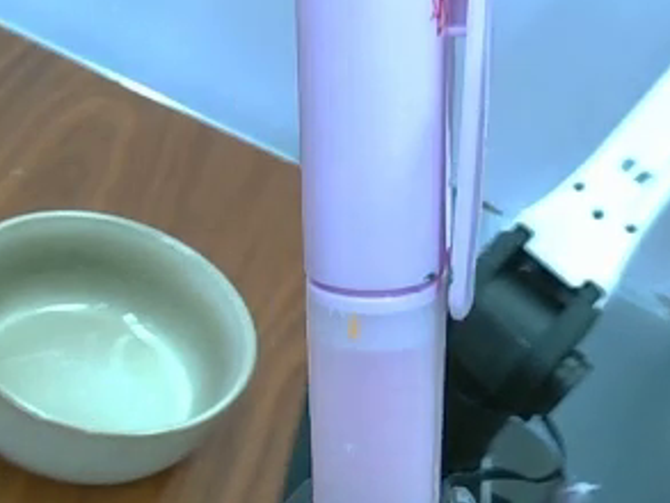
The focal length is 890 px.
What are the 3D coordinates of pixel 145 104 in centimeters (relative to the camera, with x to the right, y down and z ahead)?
(-13.9, -10.8, 70.0)

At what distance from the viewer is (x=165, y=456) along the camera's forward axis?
1.374 feet

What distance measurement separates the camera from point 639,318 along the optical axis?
0.758 metres

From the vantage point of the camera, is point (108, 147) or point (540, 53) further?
point (540, 53)

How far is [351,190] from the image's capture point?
87 millimetres

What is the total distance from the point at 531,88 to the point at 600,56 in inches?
2.31

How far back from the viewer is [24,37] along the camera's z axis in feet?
2.296

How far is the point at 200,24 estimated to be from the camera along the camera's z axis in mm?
739

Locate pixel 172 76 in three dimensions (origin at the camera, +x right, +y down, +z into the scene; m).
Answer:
(-0.130, -0.141, 0.768)

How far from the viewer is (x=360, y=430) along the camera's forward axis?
0.096 meters

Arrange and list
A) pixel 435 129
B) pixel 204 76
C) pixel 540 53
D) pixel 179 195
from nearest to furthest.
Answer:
1. pixel 435 129
2. pixel 179 195
3. pixel 540 53
4. pixel 204 76

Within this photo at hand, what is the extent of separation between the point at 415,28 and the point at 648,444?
61.0 centimetres

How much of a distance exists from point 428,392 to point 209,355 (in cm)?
40.0

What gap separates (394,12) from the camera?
0.083m

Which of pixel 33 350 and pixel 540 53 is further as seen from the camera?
pixel 540 53

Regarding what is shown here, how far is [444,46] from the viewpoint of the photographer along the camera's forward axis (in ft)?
0.285

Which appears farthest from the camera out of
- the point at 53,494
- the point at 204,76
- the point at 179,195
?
the point at 204,76

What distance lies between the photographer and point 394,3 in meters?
0.083

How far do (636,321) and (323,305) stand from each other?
71.3cm

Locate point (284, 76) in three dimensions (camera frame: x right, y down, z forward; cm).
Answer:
(-3.8, -14.0, 75.2)

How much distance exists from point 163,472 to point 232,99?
1.290 feet

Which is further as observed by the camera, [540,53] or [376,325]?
[540,53]
